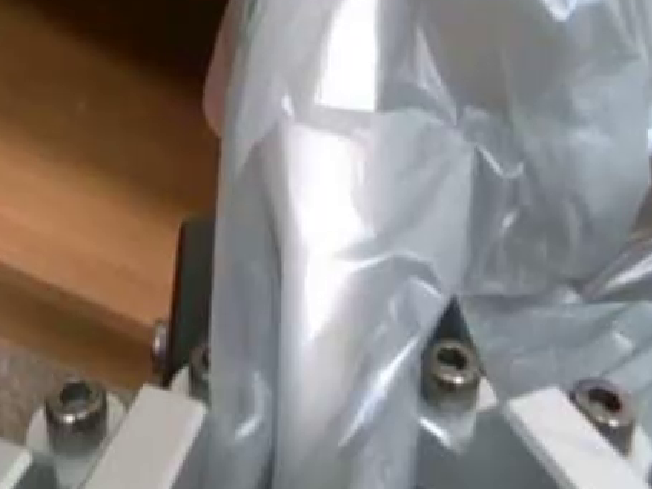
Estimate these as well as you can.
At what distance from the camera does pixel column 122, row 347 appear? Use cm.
Its depth is about 42 centimeters.
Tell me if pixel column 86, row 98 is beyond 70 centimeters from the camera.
no
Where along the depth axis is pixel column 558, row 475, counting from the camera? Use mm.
Roughly 83 millimeters from the viewpoint.
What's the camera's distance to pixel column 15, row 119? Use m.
Estimated at 0.43 meters.
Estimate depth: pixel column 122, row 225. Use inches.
Estimated at 17 inches.
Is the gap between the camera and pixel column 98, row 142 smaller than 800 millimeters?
yes
